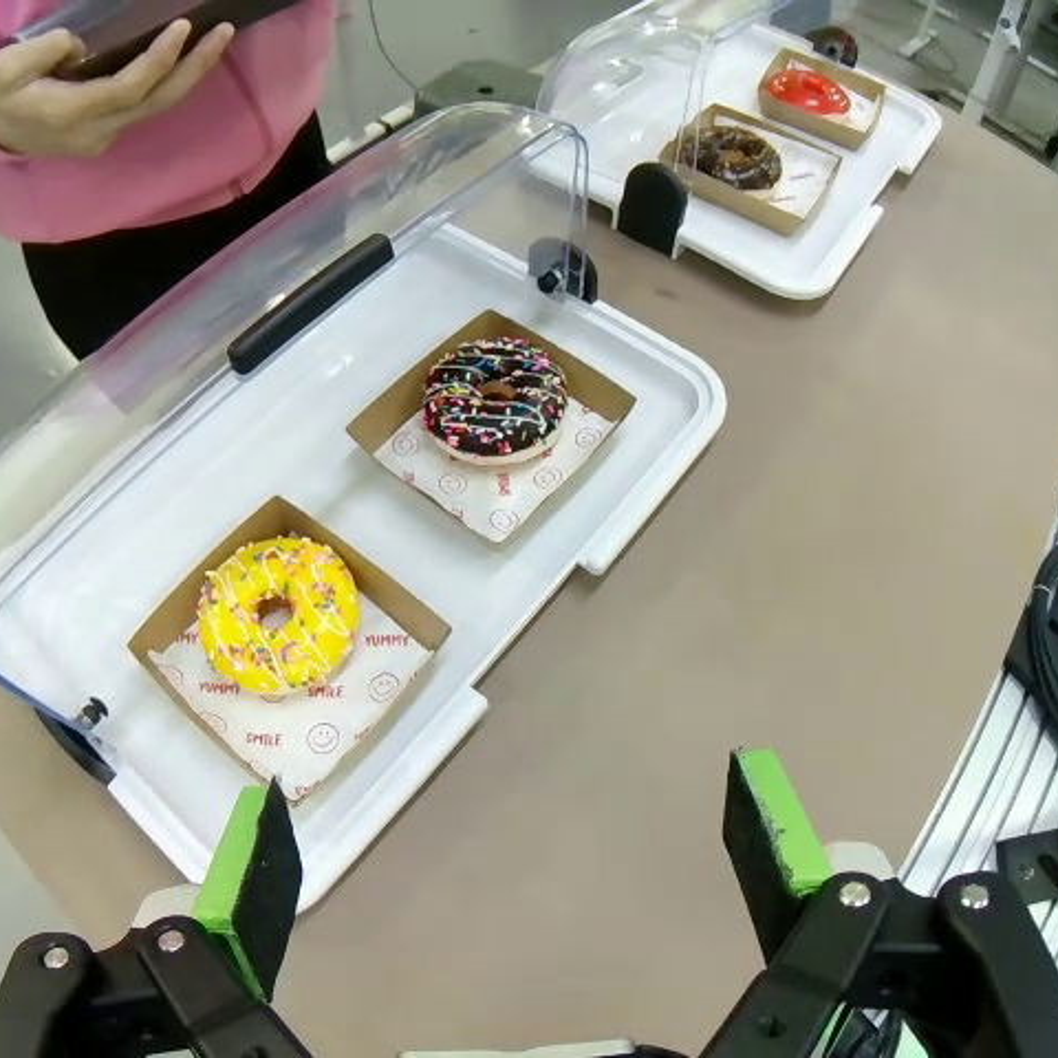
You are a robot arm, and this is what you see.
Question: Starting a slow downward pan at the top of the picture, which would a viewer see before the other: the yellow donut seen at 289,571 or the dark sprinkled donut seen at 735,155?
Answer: the dark sprinkled donut

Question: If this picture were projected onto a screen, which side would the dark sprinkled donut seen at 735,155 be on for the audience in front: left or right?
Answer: right

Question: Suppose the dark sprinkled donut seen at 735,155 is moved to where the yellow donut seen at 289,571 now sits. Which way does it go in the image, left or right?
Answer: left

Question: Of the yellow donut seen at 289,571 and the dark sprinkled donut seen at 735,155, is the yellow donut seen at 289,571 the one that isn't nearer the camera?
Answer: no

